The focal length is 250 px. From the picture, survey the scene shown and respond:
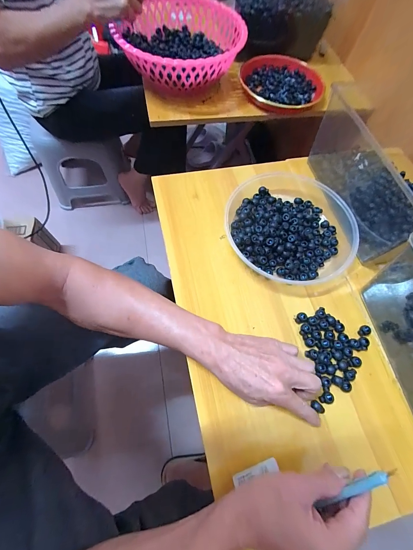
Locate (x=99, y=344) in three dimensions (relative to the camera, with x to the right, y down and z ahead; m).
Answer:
(-0.192, 0.125, 0.438)

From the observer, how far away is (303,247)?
1.425 feet

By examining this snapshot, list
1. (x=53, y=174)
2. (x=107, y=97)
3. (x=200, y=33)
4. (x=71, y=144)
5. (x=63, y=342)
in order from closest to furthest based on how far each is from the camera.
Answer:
(x=63, y=342) < (x=200, y=33) < (x=107, y=97) < (x=71, y=144) < (x=53, y=174)

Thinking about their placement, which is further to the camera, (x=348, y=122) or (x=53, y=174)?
(x=53, y=174)

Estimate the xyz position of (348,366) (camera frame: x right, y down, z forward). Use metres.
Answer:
(0.208, 0.134, 0.358)

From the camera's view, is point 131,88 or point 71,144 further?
point 71,144

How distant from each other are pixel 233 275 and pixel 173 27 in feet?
2.497

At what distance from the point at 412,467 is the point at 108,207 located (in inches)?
44.96

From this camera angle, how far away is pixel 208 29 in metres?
0.601

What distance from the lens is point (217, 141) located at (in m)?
1.232

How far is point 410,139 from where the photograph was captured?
0.613 m

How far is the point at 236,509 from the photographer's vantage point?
23.1 centimetres

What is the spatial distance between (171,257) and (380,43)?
2.918 ft

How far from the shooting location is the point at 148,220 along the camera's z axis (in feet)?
3.476

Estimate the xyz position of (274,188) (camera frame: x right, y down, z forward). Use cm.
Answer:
(13.6, -17.3, 49.4)

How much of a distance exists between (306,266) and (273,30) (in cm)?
79.8

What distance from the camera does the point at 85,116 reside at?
0.804 m

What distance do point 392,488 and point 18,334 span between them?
56.9 cm

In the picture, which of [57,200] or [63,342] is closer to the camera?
[63,342]

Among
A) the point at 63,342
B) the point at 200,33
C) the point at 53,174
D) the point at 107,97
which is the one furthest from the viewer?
the point at 53,174

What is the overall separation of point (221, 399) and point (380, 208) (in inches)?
17.72

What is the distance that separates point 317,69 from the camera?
71.7 centimetres

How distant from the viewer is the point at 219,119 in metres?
0.598
